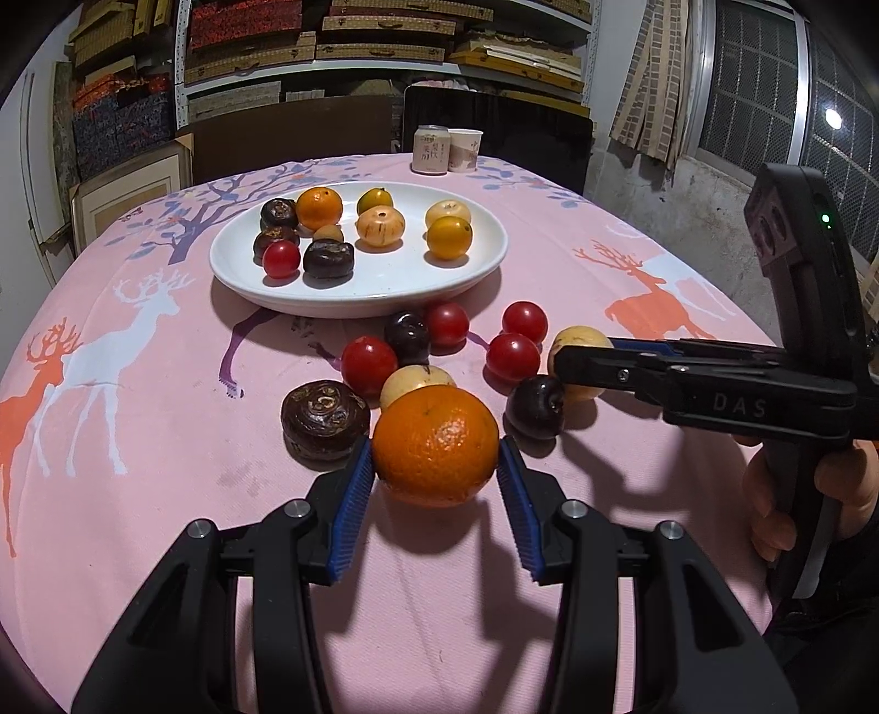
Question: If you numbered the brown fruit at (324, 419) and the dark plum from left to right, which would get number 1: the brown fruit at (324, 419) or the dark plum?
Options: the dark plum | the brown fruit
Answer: the brown fruit

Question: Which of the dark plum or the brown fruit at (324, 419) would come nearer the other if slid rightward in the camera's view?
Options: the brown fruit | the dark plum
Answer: the brown fruit

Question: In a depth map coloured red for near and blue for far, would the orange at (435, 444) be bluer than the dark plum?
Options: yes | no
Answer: no

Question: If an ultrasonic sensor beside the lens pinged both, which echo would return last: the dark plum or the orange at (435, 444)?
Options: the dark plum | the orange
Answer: the dark plum

